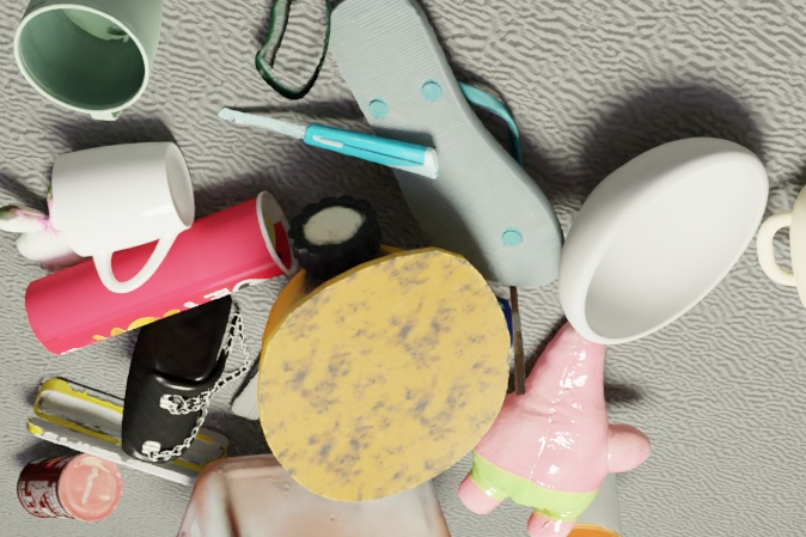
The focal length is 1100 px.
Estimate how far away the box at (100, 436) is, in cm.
115.1
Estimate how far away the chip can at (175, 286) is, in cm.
90.6
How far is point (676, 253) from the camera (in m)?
0.786
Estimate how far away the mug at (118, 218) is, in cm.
85.3
